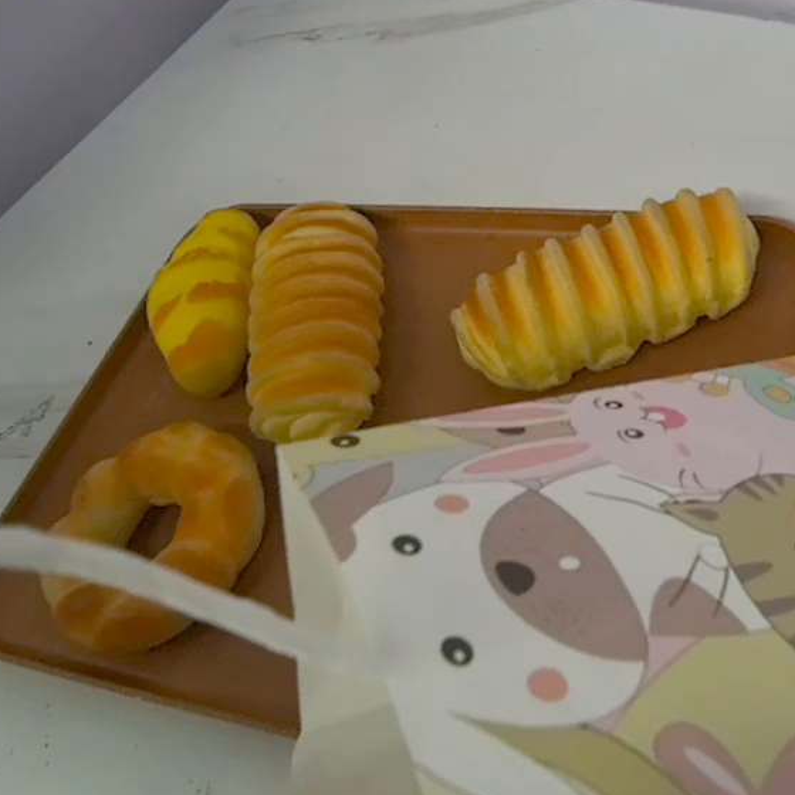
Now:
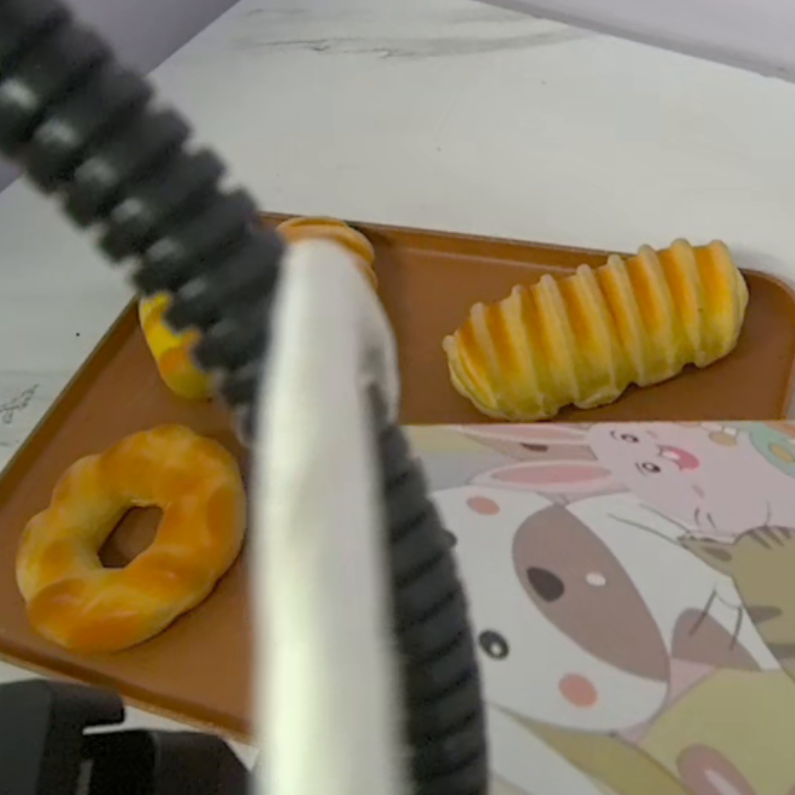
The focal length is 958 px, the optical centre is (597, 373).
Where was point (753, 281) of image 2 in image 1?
[763, 227]
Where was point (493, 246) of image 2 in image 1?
[498, 217]
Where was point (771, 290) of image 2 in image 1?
[783, 234]
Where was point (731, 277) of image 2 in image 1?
[740, 224]
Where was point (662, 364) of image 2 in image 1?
[674, 318]
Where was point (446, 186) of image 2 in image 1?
[446, 162]
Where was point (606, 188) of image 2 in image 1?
[608, 148]
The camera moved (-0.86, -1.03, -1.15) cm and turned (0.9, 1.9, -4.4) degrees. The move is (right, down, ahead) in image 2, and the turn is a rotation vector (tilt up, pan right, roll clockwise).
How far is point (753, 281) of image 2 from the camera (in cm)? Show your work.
Match in image 1: (763, 227)
Lens distortion: small, but non-square pixels can throw off triangulation
Estimated depth ≈ 48.7 cm
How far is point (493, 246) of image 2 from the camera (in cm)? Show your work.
Match in image 1: (498, 217)
Lens distortion: small, but non-square pixels can throw off triangulation
Estimated depth ≈ 53.3 cm
